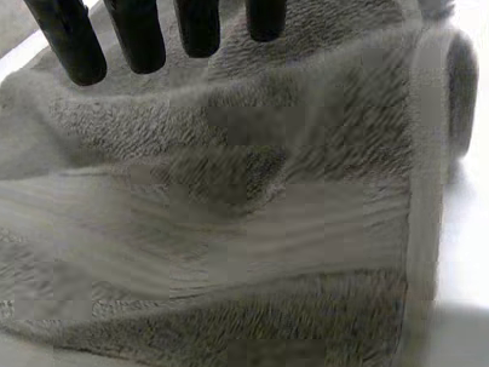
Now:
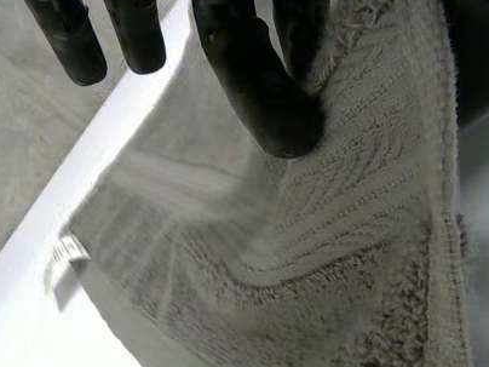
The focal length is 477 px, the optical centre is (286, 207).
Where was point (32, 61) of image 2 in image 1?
out of view
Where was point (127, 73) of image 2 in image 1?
out of view
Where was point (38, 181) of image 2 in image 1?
out of view
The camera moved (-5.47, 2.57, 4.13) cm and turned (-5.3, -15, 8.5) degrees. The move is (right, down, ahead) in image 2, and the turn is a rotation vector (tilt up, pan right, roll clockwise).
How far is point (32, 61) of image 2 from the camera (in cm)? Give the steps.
In image 1: out of view, so can't triangulate
Estimated depth ≈ 60.2 cm
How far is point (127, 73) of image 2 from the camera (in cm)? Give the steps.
In image 1: out of view, so can't triangulate
Estimated depth ≈ 67.5 cm
